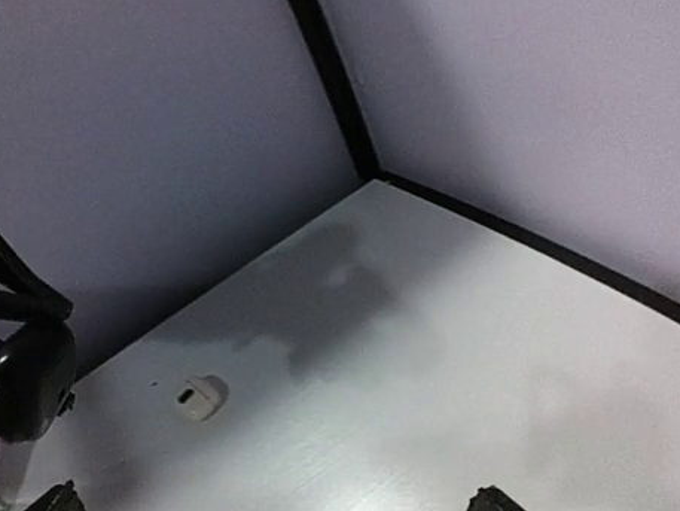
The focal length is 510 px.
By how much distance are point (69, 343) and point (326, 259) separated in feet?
1.55

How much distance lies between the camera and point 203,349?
596 mm

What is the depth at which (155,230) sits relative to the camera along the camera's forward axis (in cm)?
66.3

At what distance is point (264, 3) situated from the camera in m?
0.63

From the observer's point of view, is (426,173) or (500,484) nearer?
(500,484)

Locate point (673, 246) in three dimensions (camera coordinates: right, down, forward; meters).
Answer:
(0.312, -0.009, 0.408)

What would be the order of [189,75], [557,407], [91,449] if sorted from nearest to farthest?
[557,407], [91,449], [189,75]

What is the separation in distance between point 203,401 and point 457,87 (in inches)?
17.25

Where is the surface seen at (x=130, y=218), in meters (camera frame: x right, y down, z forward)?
(-0.278, -0.050, 0.637)

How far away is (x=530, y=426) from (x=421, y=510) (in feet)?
0.36

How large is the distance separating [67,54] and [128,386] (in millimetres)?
418

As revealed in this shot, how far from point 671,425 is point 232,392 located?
426mm

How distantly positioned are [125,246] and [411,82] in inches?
16.98

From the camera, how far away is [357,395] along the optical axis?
47.1cm

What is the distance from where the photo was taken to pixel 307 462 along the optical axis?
1.406 ft

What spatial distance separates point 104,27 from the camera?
1.737 feet

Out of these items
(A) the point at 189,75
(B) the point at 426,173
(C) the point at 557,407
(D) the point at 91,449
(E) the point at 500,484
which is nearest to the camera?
(E) the point at 500,484

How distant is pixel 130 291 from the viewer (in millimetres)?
671

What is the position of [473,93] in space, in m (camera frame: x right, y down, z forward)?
(0.148, -0.174, 0.524)

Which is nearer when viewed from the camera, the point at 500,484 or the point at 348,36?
the point at 500,484

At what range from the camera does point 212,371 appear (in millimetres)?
559

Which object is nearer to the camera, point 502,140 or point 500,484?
point 500,484

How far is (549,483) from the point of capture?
342 millimetres
